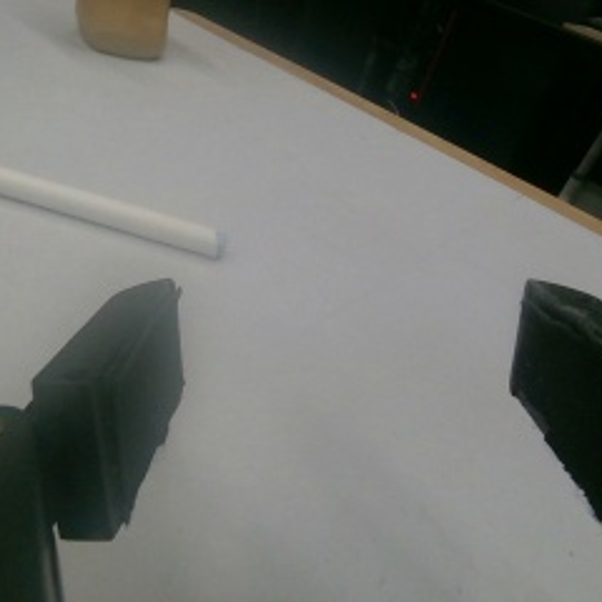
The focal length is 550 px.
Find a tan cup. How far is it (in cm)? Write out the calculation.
Location: (124, 26)
Edge pixels: (81, 30), (166, 30)
Span in the image = 166 - 81 = 85 px
Actual span ~ 6.5 cm
Distance = focal length * actual span / span in the image = 550 * 6.5 / 85 = 42.1 cm
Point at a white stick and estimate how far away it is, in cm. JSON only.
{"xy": [109, 211], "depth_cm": 24.3}
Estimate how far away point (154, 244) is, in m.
0.248
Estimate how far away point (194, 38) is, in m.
0.533
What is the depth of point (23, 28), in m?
0.428
